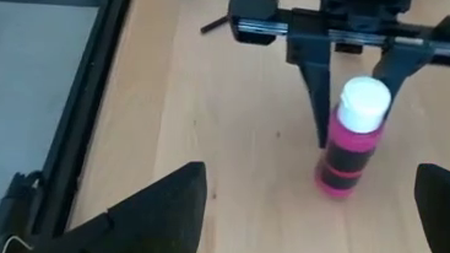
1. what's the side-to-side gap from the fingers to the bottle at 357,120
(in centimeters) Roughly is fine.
Right 3 centimeters
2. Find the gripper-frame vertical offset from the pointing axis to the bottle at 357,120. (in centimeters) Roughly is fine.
Down 3 centimeters
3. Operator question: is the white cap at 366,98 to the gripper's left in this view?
No
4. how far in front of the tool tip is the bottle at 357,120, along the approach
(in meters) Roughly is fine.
Around 0.11 meters
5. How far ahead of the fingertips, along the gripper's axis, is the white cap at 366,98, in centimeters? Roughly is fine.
Around 12 centimeters
